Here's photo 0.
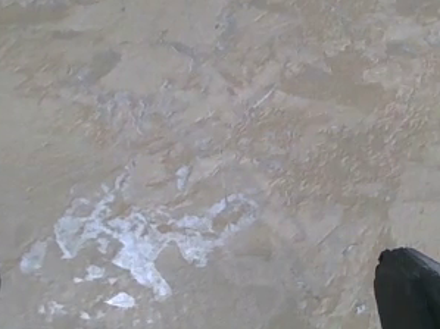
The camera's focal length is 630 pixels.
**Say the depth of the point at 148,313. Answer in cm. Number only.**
19.1

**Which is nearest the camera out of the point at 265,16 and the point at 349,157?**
point at 349,157

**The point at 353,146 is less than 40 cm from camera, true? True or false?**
true

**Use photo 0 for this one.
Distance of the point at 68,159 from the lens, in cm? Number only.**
21.9

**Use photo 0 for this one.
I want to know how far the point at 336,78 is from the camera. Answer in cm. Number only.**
23.2

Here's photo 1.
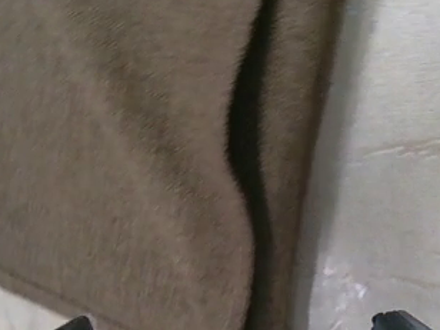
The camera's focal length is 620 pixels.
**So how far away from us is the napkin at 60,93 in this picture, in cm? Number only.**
23.8

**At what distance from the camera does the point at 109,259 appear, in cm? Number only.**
23.5

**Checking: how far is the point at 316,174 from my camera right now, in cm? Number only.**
19.0

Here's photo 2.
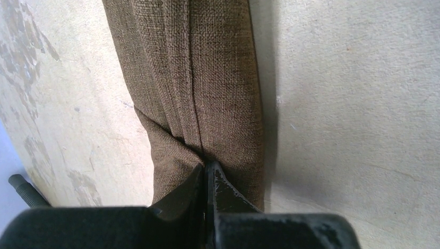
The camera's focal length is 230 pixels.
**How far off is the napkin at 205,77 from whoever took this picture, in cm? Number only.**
11.5

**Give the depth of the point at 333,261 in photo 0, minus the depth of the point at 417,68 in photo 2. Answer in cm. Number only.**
11.2

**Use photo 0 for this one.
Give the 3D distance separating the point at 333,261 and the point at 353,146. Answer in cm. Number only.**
4.4

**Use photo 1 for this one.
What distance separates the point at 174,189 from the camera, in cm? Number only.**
21.2

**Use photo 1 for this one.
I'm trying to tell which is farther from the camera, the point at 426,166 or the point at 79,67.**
point at 79,67

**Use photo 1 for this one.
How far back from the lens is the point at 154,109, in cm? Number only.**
21.4

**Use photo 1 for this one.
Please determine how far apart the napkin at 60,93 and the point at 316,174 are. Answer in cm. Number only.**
10.5

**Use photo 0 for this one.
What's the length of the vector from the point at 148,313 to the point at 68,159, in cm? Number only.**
6.3

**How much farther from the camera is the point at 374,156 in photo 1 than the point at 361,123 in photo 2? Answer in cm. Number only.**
8.0

